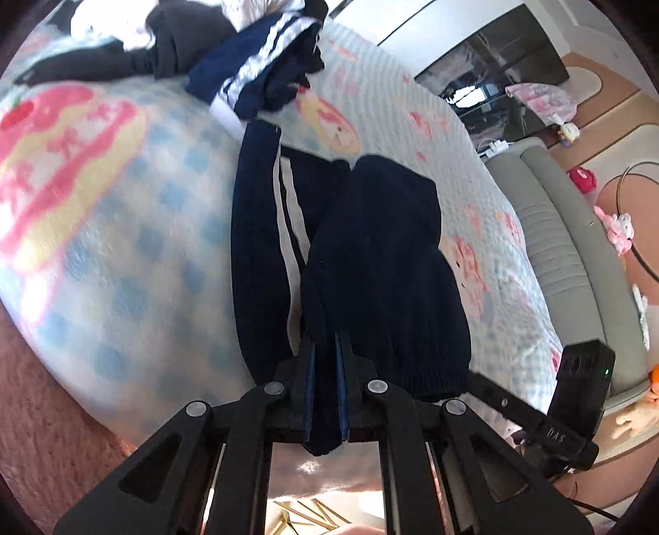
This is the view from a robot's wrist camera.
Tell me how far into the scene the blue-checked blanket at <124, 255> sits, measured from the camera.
8.7 centimeters.

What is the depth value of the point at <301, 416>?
6.2 centimeters.

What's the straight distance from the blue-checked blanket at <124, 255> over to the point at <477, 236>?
72.3 centimeters.

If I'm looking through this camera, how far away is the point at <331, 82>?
40.4 centimeters.

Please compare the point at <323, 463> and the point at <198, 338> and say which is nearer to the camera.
The point at <198, 338>.

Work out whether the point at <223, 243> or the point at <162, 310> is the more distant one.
The point at <223, 243>.

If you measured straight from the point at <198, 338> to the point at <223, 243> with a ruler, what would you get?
5.2 centimeters.

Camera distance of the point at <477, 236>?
59.3 centimeters.

